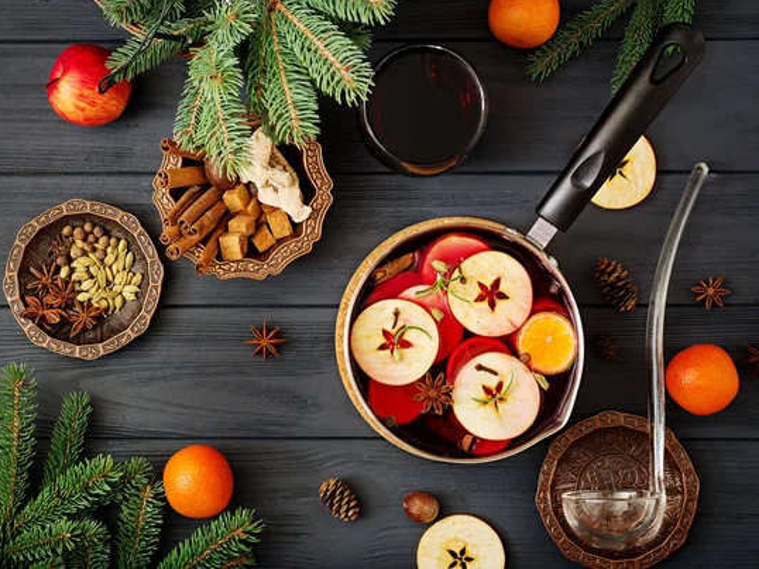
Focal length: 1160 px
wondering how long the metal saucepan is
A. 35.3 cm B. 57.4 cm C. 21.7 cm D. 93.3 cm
A
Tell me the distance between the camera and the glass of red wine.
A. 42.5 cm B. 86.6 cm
B
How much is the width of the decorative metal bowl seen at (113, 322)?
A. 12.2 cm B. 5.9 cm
A
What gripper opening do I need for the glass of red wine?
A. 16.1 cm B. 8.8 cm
B
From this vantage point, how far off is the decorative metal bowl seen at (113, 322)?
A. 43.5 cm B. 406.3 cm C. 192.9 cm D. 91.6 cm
D
